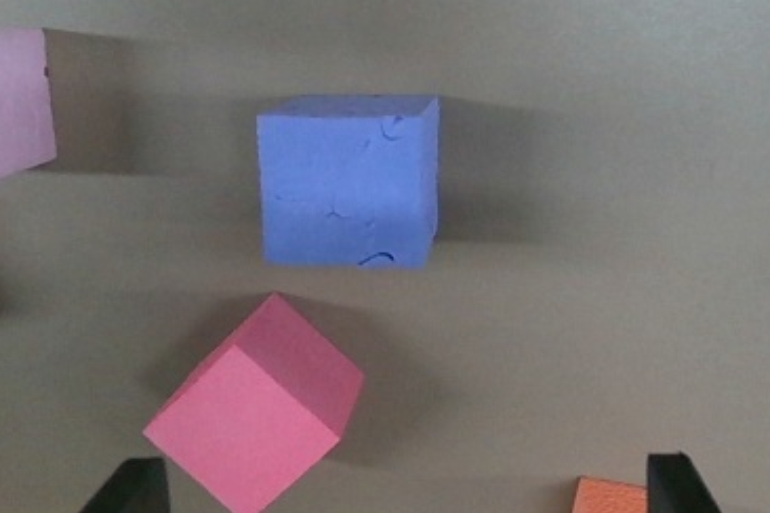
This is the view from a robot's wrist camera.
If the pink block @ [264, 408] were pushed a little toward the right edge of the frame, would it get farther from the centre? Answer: no
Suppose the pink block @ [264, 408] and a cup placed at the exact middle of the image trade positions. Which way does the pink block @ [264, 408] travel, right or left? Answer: right
